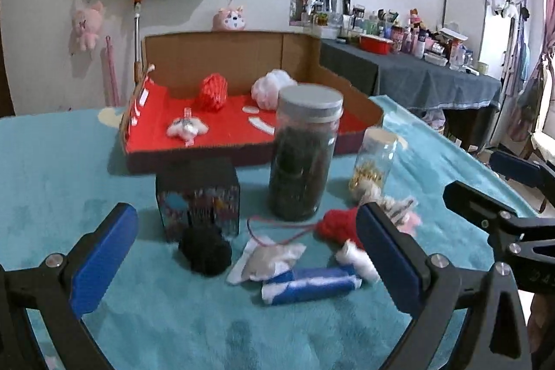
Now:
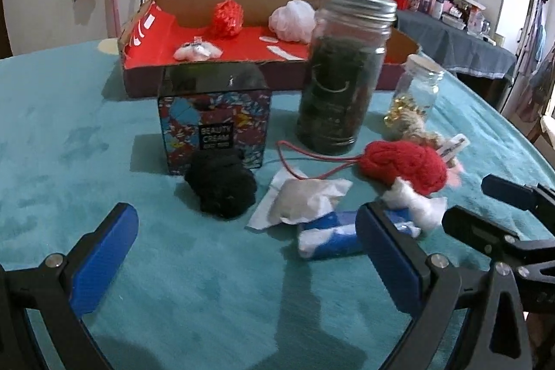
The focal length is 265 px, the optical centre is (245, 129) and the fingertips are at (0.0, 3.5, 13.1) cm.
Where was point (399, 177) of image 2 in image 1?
[348, 240]
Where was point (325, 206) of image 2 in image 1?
[280, 268]
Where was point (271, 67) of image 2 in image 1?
[248, 149]
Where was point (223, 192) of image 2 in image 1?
[207, 258]
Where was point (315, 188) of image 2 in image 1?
[275, 254]
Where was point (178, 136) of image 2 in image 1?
[172, 217]
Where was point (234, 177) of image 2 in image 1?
[215, 247]
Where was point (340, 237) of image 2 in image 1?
[293, 289]
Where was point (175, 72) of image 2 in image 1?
[166, 173]
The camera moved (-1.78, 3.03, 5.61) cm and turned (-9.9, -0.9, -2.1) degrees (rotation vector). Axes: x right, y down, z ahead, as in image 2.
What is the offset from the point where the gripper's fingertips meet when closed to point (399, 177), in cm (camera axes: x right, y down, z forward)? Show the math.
Same point in image 1: (348, 240)
Lens distortion: too large to triangulate
Depth ≈ 16.2 cm
Right of the camera ≈ 10.8 cm
Down from the camera ≈ 3.4 cm
From the fingertips = (right, down, depth) - fingertips = (10.8, 3.4, 16.2) - (0.0, 3.5, 13.1) = (10.8, -0.1, 3.1) cm
Is that point where the fingertips would close? no
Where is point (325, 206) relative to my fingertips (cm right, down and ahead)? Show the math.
Same point in image 1: (280, 268)
Lens distortion: noticeable, but triangulation still works here
Corrected for the turn = (280, 268) rotated by (9.9, 0.9, 2.1) degrees = (278, 215)
Shift in x = 278 - 325 = -47 px
Pixels from centre = 278 - 245 = 33 px
Depth = (focal length × move right - pixels from centre × move ahead) / shift = (265 × (-1.78) - 33 × 5.61) / (-47) = (-471.7 - 185.13) / (-47) = -656.83 / (-47) = 14.0 cm
Right of the camera ≈ 4.5 cm
Down from the camera ≈ 4.4 cm
From the fingertips = (right, down, depth) - fingertips = (4.5, 4.4, 14.0) - (0.0, 3.5, 13.1) = (4.5, 0.9, 0.9) cm
Is that point where the fingertips would close? maybe
